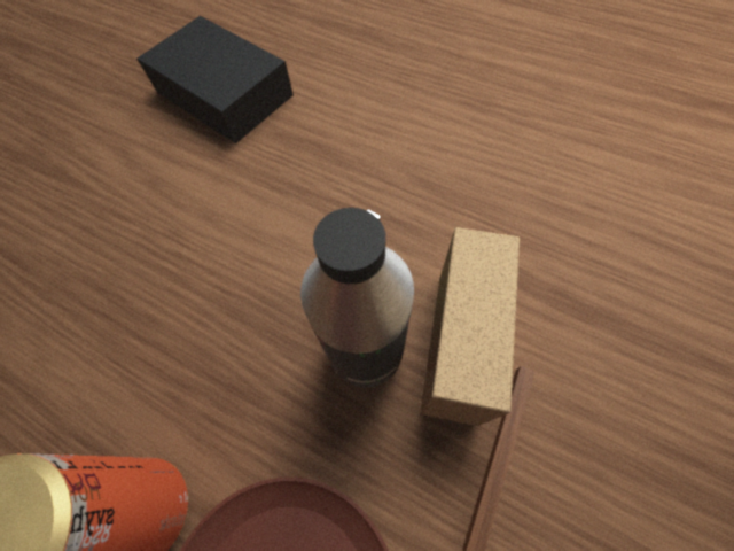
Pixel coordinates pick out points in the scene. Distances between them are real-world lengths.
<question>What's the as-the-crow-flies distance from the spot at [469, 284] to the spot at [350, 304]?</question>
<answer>10 cm</answer>
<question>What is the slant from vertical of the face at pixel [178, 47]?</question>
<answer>90 deg</answer>
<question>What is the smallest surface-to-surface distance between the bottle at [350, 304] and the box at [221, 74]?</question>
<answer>23 cm</answer>
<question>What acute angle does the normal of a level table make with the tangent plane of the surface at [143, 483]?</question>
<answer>0 deg</answer>
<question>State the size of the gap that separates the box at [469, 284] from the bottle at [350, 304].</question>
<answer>2 cm</answer>
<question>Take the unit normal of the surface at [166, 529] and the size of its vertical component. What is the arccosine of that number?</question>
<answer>90 deg</answer>
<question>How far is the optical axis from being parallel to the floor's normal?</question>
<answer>26 deg</answer>
